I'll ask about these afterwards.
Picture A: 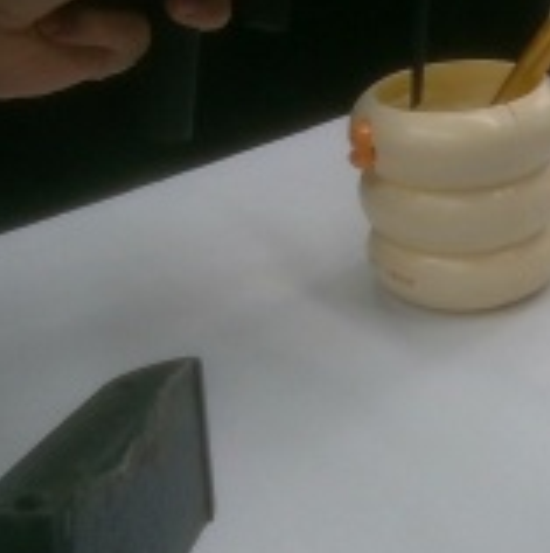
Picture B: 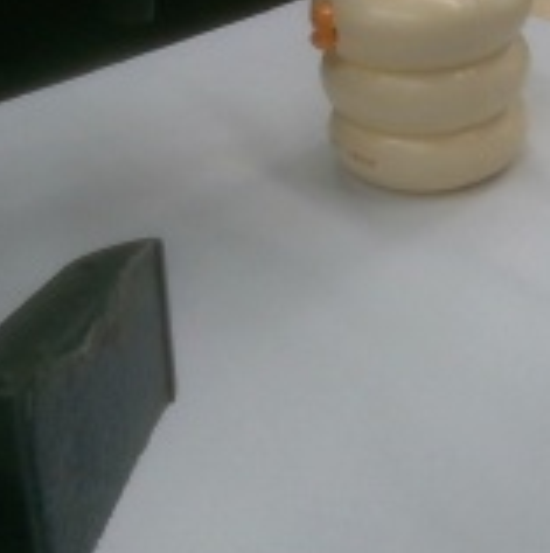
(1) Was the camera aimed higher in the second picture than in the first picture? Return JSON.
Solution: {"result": "no"}
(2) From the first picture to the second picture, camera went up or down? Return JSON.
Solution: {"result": "down"}
